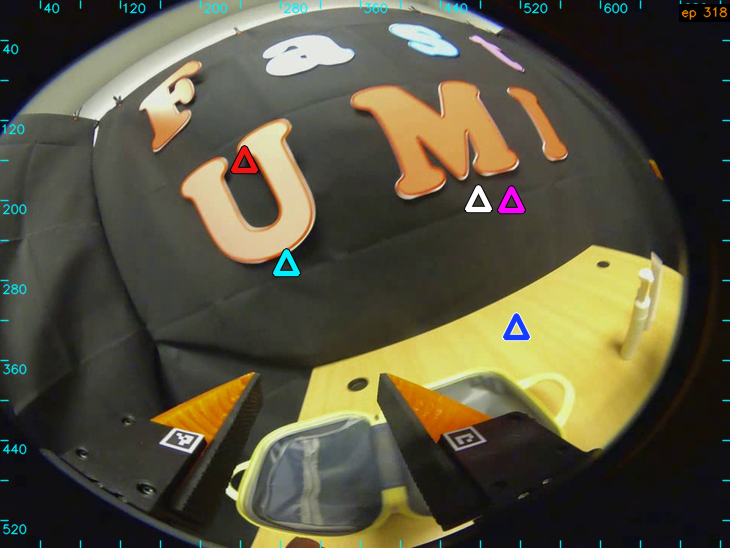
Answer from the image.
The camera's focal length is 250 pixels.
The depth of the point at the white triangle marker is 22.5 inches.
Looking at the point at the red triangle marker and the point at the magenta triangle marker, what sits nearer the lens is the point at the red triangle marker.
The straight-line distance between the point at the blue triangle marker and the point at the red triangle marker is 32.9 inches.
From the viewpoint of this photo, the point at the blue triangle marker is 22.5 inches away.
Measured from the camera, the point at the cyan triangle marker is 21.1 inches away.
